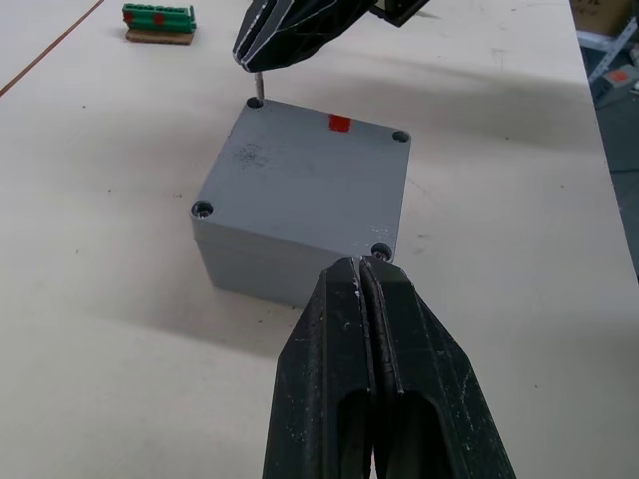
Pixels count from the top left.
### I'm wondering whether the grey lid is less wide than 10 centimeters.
yep

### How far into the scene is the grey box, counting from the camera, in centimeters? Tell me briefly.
About 15 centimeters.

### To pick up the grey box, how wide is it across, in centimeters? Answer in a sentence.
I'd say 7 centimeters.

